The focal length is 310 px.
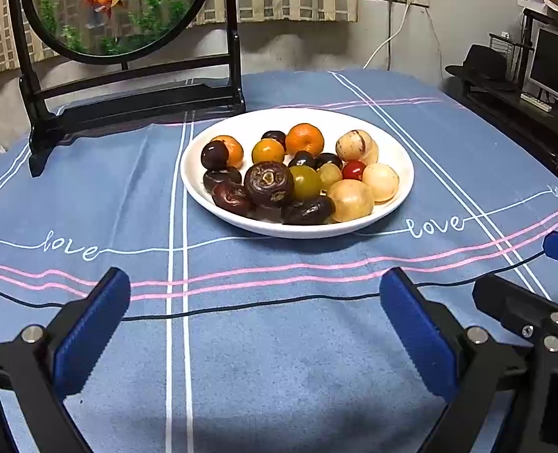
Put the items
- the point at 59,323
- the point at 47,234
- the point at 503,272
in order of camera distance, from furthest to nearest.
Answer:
the point at 47,234 > the point at 503,272 > the point at 59,323

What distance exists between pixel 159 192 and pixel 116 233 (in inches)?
2.87

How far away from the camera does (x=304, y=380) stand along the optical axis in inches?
7.44

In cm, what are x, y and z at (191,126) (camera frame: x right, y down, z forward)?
(-14.0, -15.9, 46.3)

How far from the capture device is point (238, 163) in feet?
1.14

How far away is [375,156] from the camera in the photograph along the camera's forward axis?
0.35m

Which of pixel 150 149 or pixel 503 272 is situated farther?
pixel 150 149

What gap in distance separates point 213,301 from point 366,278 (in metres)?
0.12

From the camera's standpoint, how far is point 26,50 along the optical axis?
299 millimetres

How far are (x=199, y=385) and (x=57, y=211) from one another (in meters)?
0.26

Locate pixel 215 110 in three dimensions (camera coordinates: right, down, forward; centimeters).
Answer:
(-11.2, -20.4, 51.0)

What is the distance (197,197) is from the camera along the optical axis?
0.27 metres

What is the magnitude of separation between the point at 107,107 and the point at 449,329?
0.51m

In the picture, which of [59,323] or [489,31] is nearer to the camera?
[59,323]

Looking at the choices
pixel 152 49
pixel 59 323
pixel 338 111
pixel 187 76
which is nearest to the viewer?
pixel 59 323

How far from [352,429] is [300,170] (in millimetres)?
224

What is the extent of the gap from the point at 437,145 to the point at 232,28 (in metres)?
0.35

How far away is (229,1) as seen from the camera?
357 millimetres

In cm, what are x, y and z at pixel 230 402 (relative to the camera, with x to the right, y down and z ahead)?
(-2.8, 11.5, 17.6)

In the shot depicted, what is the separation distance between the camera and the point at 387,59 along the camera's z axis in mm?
1057

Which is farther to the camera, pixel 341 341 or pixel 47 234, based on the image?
pixel 47 234

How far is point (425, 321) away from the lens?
8.3cm

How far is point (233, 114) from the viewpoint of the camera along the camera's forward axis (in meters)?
0.50
